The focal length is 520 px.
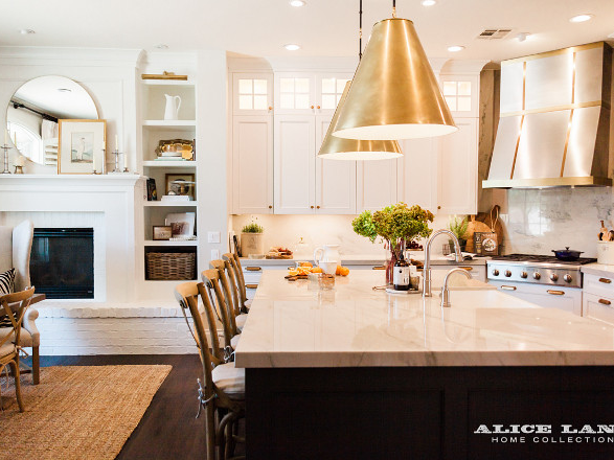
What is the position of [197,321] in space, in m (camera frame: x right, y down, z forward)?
(-0.44, 0.37, 2.10)

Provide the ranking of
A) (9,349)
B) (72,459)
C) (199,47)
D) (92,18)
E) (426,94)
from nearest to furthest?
(426,94) → (72,459) → (9,349) → (92,18) → (199,47)

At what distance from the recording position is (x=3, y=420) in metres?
3.27

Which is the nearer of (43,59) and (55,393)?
(55,393)

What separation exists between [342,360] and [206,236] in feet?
11.9

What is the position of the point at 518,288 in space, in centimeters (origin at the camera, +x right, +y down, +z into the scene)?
(192, 53, 474)

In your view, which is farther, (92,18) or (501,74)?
(501,74)

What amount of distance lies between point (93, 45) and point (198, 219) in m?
1.87

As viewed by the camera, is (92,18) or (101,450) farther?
(92,18)

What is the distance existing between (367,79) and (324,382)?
44.9 inches

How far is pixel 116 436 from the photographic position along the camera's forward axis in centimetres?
305

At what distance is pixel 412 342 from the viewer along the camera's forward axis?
5.63 ft

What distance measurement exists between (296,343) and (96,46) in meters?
4.25

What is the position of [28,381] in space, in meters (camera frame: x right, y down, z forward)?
(-2.16, 1.17, 4.04)

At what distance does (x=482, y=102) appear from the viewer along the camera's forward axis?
5463 mm

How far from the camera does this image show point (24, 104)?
500 centimetres

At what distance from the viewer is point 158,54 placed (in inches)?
200

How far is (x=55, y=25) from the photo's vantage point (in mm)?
4279

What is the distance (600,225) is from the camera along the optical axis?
4.88 meters

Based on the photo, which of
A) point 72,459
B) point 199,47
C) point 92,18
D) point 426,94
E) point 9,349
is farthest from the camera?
point 199,47

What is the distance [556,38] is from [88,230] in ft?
15.2

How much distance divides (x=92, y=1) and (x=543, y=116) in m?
3.93

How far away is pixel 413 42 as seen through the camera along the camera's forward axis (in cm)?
205
